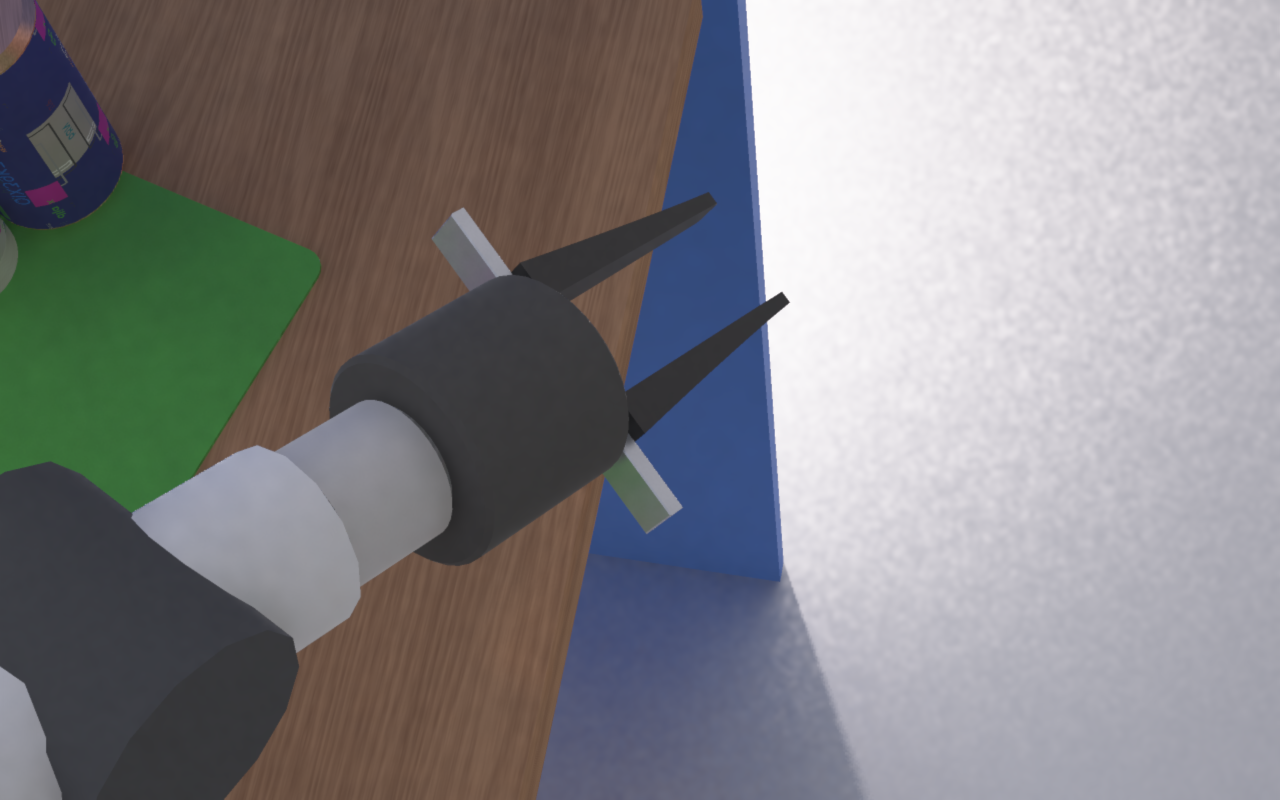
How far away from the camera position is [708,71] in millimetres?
1080

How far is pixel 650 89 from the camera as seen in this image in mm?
929

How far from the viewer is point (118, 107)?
95.2 centimetres

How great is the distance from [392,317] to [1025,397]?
1.092m

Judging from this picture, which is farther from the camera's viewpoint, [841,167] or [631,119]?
[841,167]

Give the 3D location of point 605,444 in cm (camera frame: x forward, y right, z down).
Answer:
(60.4, -1.1, 1.4)

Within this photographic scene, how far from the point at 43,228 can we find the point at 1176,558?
1181 millimetres

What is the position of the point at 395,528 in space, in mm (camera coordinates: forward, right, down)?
(561, -69, 36)

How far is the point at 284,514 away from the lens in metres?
0.533

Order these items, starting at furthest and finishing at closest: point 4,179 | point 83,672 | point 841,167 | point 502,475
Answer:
1. point 841,167
2. point 4,179
3. point 502,475
4. point 83,672

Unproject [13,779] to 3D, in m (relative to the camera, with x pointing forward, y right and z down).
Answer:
(0.474, -0.150, 0.091)

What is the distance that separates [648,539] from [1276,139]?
757 mm

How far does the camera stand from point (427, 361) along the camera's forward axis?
1.877ft

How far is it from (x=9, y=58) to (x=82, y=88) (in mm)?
64

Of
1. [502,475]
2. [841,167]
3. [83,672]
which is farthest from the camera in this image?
[841,167]

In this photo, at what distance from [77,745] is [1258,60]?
1.760 m

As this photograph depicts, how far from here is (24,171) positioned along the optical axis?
0.874m

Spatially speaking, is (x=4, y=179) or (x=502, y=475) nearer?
(x=502, y=475)

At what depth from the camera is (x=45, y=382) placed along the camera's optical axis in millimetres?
889

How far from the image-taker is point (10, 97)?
83.1cm

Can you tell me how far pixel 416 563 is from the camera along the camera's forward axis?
2.751 feet

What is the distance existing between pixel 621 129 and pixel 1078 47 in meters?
1.224

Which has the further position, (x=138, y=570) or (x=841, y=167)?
(x=841, y=167)
